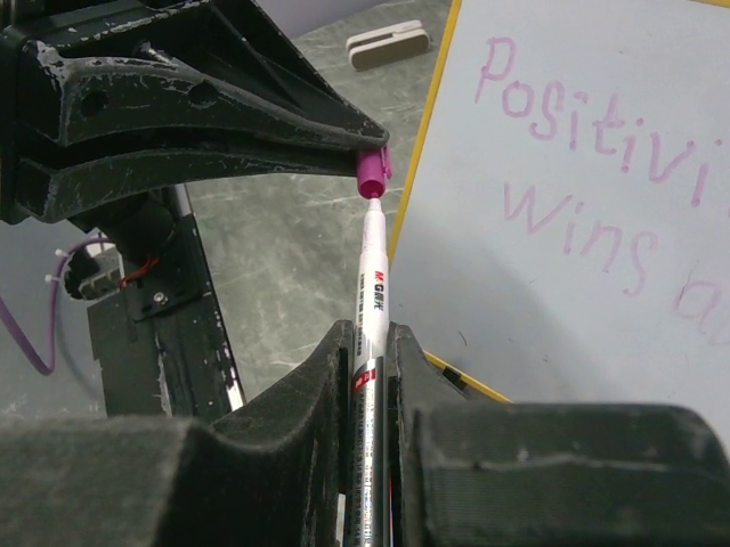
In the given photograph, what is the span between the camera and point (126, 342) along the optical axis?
484 millimetres

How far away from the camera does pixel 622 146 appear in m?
0.269

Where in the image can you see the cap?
(372,173)

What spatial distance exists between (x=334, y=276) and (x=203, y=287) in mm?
132

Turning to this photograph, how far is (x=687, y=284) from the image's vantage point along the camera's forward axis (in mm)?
267

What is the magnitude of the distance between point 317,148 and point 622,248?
198mm

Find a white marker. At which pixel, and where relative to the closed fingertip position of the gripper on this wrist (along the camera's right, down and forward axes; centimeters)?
[370,275], offset (-0.2, -1.7, 0.7)

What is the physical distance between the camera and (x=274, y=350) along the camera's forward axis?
454mm

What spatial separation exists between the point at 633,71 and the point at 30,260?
1.997 feet

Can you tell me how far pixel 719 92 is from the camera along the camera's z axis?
0.775ft

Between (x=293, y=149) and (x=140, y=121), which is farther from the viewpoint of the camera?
(x=293, y=149)

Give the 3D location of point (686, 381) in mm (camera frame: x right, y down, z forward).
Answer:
(191, 64, 282)

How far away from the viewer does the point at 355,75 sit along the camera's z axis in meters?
0.641

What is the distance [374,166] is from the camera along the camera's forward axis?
0.192 m

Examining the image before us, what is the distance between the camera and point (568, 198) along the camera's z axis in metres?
0.295

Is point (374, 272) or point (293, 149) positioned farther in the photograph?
point (293, 149)

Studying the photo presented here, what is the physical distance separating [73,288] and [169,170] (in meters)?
0.442

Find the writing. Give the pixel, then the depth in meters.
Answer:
(629, 149), 0.267 meters

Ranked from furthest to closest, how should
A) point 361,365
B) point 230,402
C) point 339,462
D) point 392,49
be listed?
point 392,49 → point 230,402 → point 361,365 → point 339,462

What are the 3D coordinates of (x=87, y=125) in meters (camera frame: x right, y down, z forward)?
(-0.070, -0.037, 0.128)
